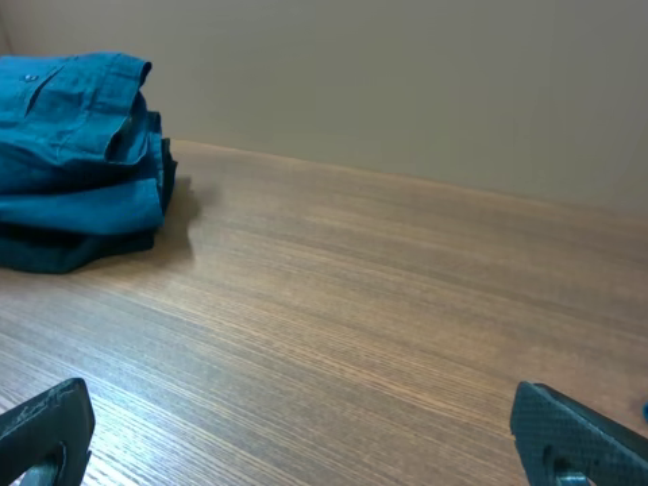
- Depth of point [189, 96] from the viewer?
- 729 mm
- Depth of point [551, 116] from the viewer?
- 519 mm
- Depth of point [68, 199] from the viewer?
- 418 mm
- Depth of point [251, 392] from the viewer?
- 312 mm
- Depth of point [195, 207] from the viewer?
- 556 mm
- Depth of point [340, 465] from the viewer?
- 266 mm
